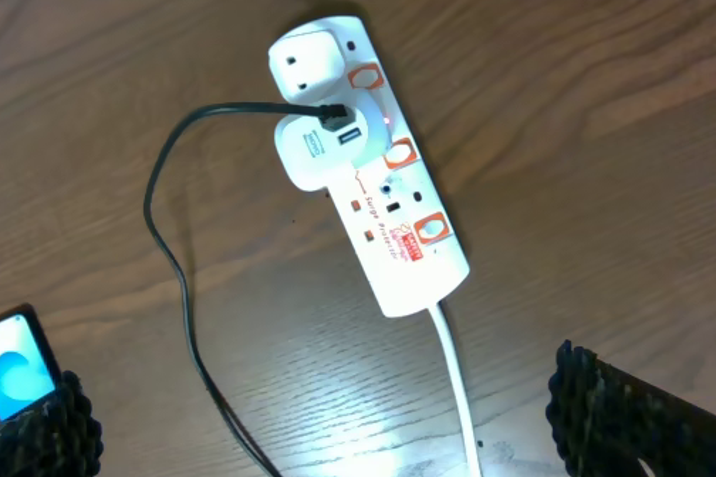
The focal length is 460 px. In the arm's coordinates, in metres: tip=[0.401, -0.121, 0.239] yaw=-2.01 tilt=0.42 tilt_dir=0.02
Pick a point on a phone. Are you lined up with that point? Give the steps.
Phone: at (9, 349)
Going straight down, the gripper lands at: (373, 275)
Offset right in the picture ≈ -0.318 m
Offset up in the picture ≈ -0.080 m
Picture right, in the arm's axes = (cos(yaw), sin(yaw)) = (cos(-2.01), sin(-2.01)) = (-0.425, -0.905)
Picture up, in the arm's axes = (-sin(yaw), cos(yaw)) = (0.905, -0.425)
Move = offset right × picture right + offset up × picture up = -0.318 × (-0.425, -0.905) + (-0.080) × (0.905, -0.425) = (0.063, 0.322) m
Target = tip + move = (0.401, -0.121) + (0.063, 0.322) = (0.464, 0.201) m
Distance to move = √(0.063² + 0.322²) = 0.328 m
Lined up (within 0.02 m)? 0.328 ≥ 0.02, so no
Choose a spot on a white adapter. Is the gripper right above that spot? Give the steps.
White adapter: at (357, 158)
Going straight down, the gripper lands at: (373, 275)
Offset right in the picture ≈ -0.008 m
Offset up in the picture ≈ 0.074 m
Picture right, in the arm's axes = (cos(yaw), sin(yaw)) = (cos(-2.01), sin(-2.01)) = (-0.425, -0.905)
Picture up, in the arm's axes = (-sin(yaw), cos(yaw)) = (0.905, -0.425)
Move = offset right × picture right + offset up × picture up = -0.008 × (-0.425, -0.905) + 0.074 × (0.905, -0.425) = (0.070, -0.024) m
Target = tip + move = (0.401, -0.121) + (0.070, -0.024) = (0.471, -0.145) m
Distance to move = √(0.070² + (-0.024)²) = 0.074 m
Lined up (within 0.02 m)? 0.074 ≥ 0.02, so no
